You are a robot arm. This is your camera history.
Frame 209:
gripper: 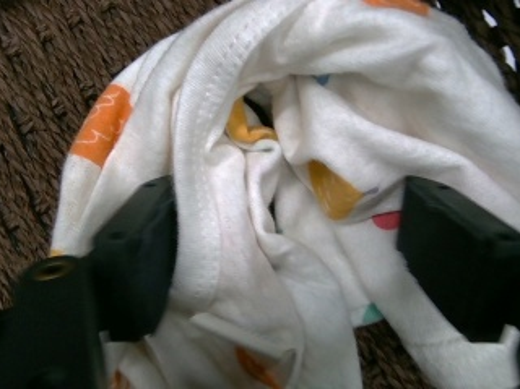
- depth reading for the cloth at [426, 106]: 3 inches.
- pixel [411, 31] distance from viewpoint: 3 inches.
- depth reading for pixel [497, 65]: 3 inches.
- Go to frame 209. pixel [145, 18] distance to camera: 5 inches.
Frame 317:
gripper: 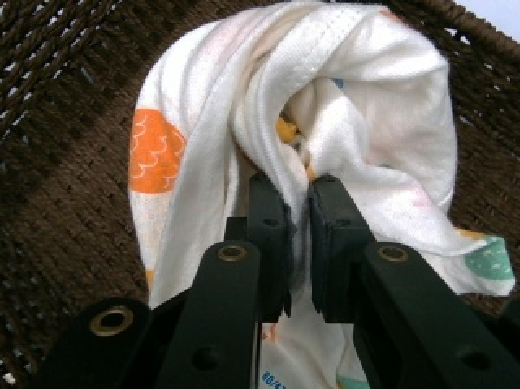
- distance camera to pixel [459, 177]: 8 inches.
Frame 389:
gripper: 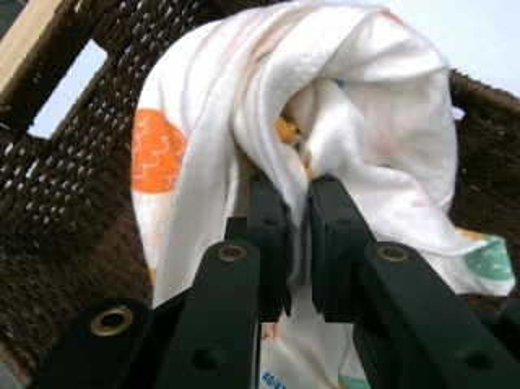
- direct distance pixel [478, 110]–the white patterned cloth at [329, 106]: 4 inches.
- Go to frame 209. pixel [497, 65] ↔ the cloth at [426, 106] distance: 1 inch.
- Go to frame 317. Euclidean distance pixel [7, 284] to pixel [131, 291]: 3 inches.
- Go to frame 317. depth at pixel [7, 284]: 8 inches.
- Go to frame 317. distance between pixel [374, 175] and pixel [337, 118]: 1 inch.
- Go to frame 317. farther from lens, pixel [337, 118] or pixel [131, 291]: Pixel [131, 291].
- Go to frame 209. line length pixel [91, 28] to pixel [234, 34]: 3 inches.
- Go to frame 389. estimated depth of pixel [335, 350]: 5 inches.
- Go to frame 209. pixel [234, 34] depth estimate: 3 inches.
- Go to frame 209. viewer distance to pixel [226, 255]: 3 inches.
